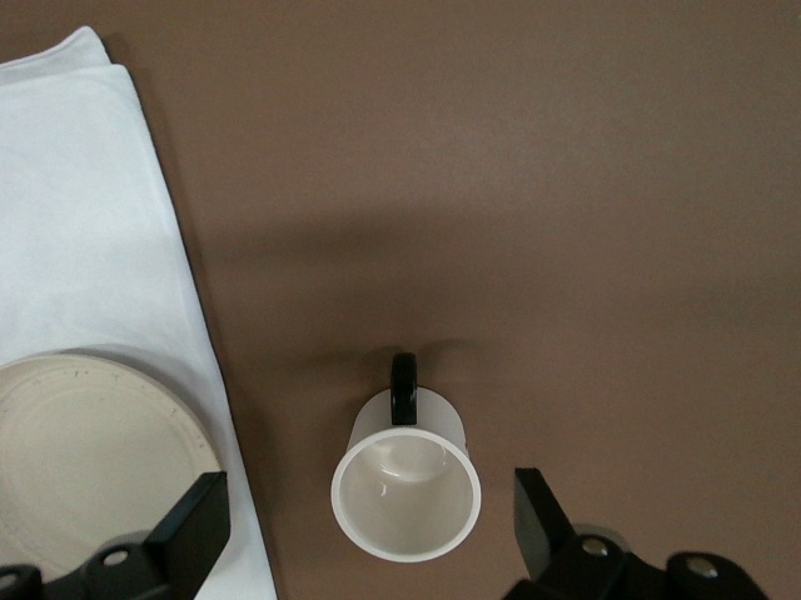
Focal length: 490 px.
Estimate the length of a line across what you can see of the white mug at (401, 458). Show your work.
Physical size ≈ 9.0 cm
Endpoints: (351, 438), (479, 489)
Apparent size = √((479 − 351)² + (489 − 438)²) = 138 px
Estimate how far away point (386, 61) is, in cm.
33.4
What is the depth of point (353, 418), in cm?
39.3
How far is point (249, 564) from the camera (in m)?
0.418
